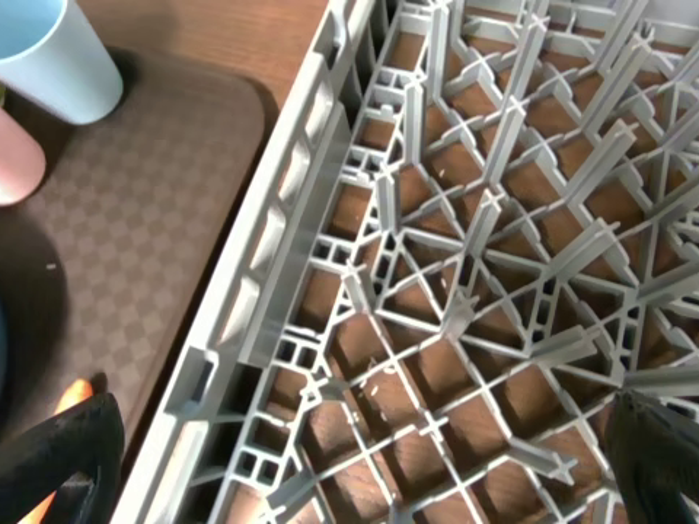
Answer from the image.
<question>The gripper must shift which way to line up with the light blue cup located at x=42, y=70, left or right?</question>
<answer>left</answer>
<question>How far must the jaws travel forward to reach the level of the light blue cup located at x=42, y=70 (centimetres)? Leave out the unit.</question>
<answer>24.2</answer>
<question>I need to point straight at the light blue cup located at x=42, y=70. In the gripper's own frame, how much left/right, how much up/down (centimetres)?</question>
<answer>left: 20.4; up: 5.7</answer>
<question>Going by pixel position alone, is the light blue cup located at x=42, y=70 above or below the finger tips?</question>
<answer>above</answer>
